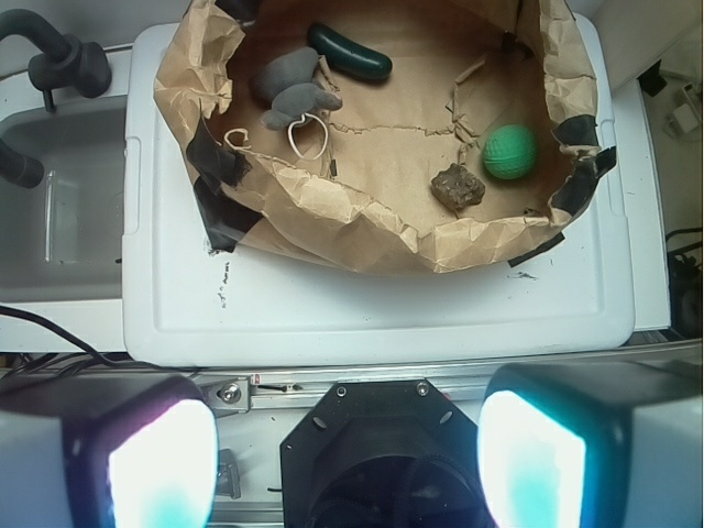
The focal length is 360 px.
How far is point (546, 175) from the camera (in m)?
0.27
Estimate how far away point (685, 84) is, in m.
0.29
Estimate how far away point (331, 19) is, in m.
0.29
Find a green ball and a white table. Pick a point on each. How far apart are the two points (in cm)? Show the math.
Green ball: at (510, 153), depth ≈ 26.5 cm
White table: at (374, 303), depth ≈ 28.8 cm
Difference in the image plane ≈ 15.1 cm
Depth difference = 28.8 - 26.5 = 2.3 cm
Distance = sqrt(difference in the image plane^2 + depth difference^2) = sqrt(15.1^2 + 2.3^2) = 15.3 cm
